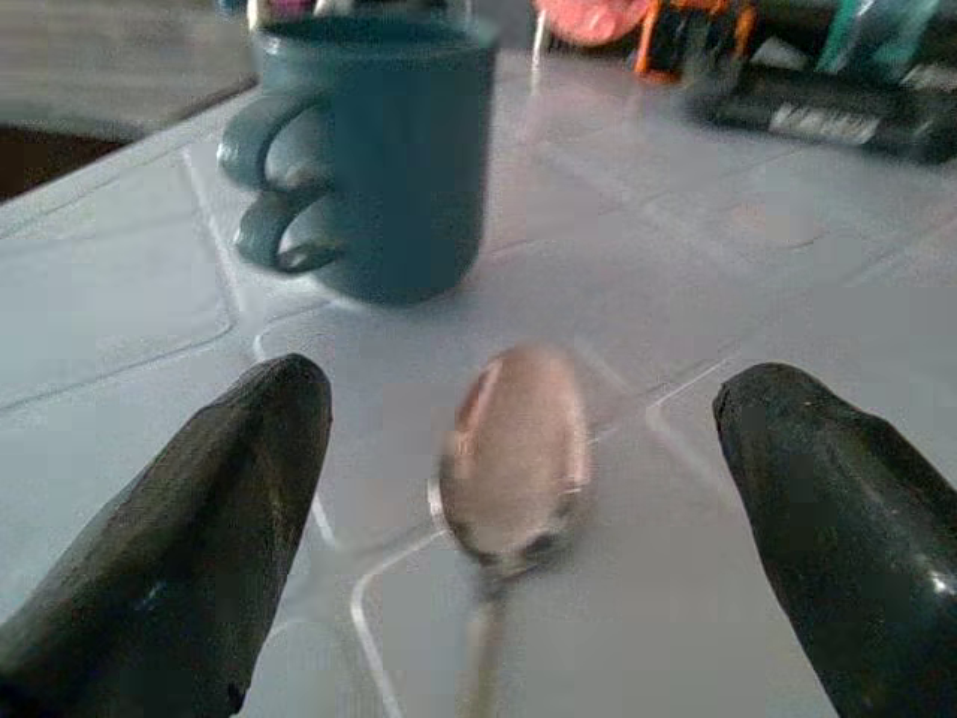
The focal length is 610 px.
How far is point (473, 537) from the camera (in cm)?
14.4
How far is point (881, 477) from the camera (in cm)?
6.6
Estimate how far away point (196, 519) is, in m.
0.061
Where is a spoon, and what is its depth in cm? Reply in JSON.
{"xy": [506, 492], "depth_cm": 15.0}
